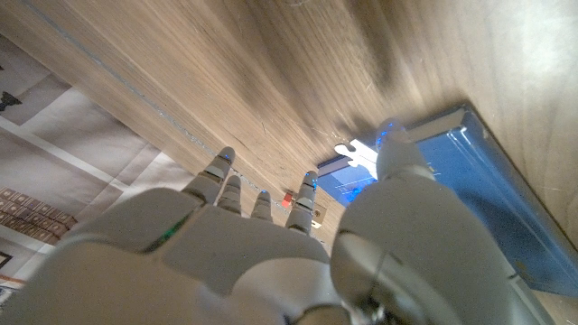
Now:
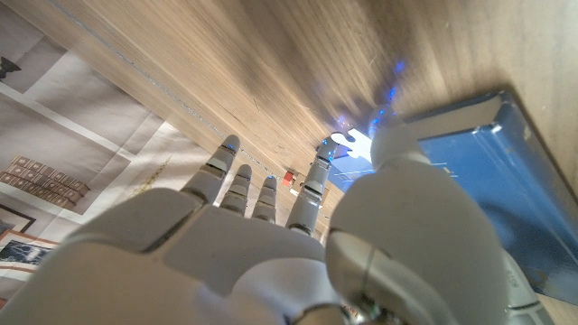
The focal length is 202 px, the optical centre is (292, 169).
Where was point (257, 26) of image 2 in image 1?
[276, 62]
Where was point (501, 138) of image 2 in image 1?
[468, 136]
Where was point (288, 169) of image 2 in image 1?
[287, 191]
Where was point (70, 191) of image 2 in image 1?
[56, 224]
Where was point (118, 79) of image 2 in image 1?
[121, 112]
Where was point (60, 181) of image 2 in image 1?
[45, 213]
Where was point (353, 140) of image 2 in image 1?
[354, 149]
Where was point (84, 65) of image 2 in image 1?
[86, 99]
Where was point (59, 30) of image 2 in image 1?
[71, 68]
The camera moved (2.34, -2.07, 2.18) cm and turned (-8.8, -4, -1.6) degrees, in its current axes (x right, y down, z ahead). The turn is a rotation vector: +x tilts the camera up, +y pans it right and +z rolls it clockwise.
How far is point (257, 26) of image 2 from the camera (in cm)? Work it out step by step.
In image 1: (276, 62)
Lens distortion: small, but non-square pixels can throw off triangulation
Depth ≈ 13.2 cm
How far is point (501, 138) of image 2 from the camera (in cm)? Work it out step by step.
In image 1: (468, 136)
Lens distortion: small
Corrected for the turn = (468, 136) rotated by (8.8, 4, 1.6) degrees = (503, 105)
Disparity in y = 105 - 138 = -33 px
Pixels from centre = 105 - 169 = -64 px
Depth = (focal length × move down - pixels from centre × move ahead) / disparity = (202 × (-2.07) - (-64) × 2.18) / (-33) = (-418.14 - (-139.52)) / (-33) = -278.62 / (-33) = 8.4 cm
